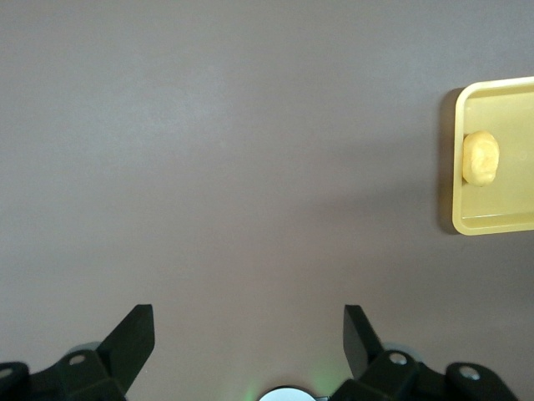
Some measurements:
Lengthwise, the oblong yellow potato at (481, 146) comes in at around 9.1 cm.
